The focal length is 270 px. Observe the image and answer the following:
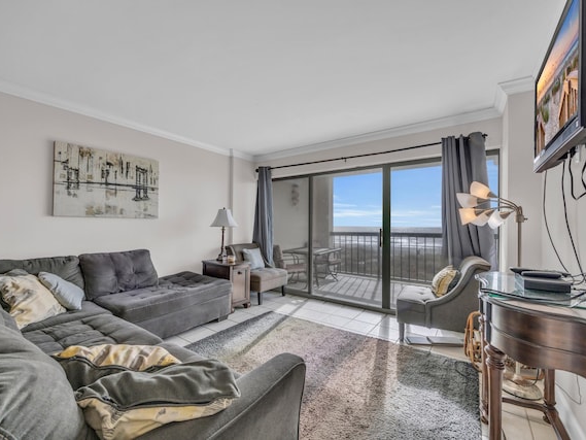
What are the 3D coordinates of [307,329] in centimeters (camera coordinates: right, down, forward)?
(17, 127, 311)

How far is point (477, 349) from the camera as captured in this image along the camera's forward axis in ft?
7.41

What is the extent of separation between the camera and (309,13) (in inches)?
65.4

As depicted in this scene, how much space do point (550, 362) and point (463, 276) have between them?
1583 millimetres

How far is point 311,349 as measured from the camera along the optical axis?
102 inches

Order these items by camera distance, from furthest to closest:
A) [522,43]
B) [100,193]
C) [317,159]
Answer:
[317,159] > [100,193] > [522,43]

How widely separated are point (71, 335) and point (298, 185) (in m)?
3.62

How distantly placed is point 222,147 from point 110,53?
2418 mm

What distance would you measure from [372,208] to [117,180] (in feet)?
11.0

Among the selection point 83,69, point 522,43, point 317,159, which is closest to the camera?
point 522,43

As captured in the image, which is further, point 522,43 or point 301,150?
point 301,150

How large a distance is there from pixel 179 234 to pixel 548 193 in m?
4.12

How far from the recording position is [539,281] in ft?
3.99

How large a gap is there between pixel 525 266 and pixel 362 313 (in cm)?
196

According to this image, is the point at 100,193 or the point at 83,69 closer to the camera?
the point at 83,69

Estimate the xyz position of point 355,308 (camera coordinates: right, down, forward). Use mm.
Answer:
(924, 1291, 3886)

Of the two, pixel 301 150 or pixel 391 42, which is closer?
pixel 391 42

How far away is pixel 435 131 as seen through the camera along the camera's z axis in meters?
3.30

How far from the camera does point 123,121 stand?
10.9 feet

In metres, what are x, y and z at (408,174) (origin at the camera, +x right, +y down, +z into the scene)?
(1.58, -0.62, 3.62)

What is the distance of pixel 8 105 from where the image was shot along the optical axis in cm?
256

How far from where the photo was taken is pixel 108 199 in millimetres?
3200

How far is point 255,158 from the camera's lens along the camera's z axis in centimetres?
506
